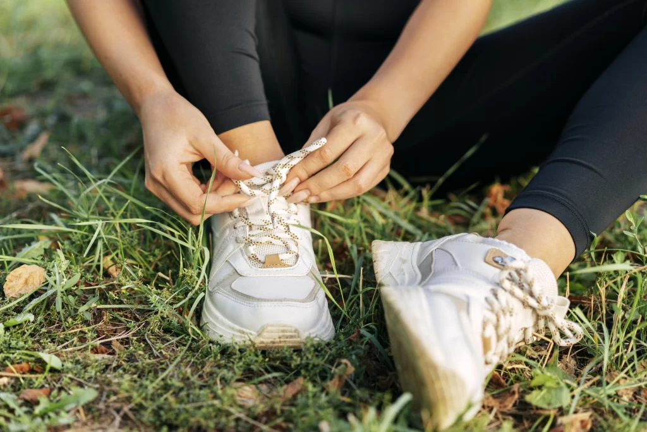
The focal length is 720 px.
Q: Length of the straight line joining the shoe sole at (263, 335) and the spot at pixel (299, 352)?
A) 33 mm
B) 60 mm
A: A
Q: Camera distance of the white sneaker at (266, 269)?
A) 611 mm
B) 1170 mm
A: A
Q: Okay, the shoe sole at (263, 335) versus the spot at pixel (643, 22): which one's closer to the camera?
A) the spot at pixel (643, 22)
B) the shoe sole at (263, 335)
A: B
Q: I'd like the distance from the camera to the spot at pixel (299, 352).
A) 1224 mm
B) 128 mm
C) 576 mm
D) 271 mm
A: C
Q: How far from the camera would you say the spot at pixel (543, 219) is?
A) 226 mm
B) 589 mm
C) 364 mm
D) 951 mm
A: B
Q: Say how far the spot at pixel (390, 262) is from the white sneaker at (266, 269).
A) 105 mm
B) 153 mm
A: A
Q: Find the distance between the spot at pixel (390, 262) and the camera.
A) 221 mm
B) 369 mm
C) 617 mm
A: C
